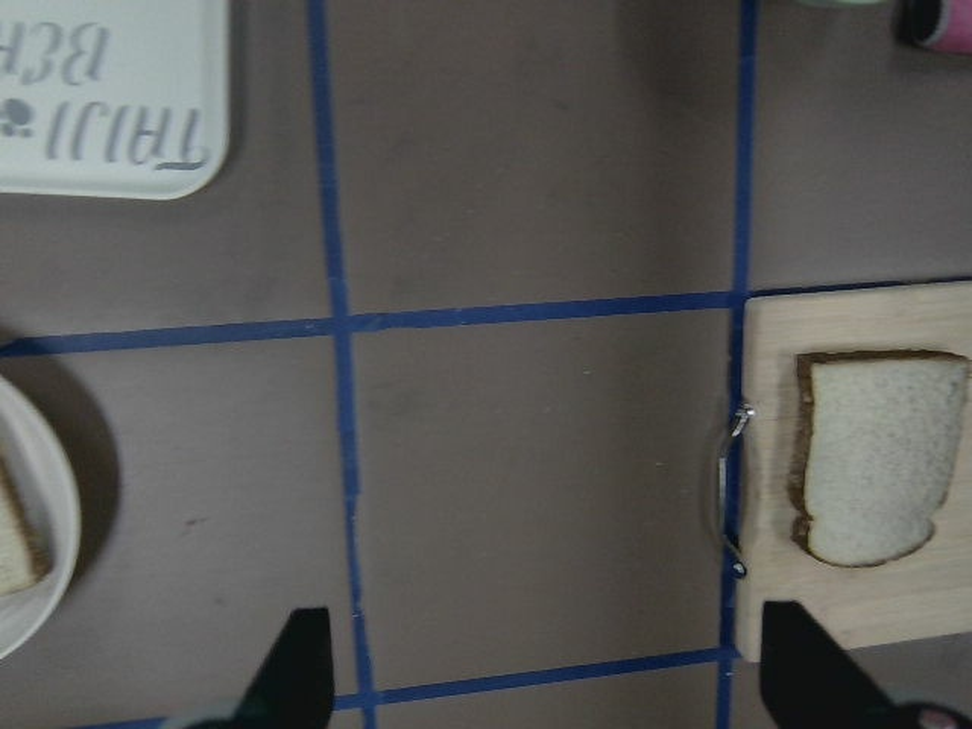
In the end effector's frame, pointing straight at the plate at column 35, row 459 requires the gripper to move down.
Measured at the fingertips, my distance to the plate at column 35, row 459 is 35.4 cm.
